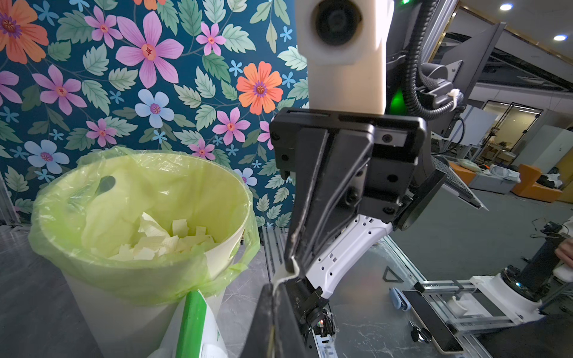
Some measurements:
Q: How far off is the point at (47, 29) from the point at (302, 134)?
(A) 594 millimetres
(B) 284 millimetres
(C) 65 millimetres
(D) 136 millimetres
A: (A)
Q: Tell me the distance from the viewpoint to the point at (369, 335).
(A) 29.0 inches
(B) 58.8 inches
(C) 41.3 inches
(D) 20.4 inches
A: (D)
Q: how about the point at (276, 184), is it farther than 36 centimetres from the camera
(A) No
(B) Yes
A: (B)
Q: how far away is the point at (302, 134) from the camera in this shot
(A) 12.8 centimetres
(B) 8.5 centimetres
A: (A)
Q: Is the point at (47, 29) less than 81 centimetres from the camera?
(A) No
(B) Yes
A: (B)
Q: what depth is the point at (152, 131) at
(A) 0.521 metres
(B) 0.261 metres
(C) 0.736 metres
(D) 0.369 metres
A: (A)
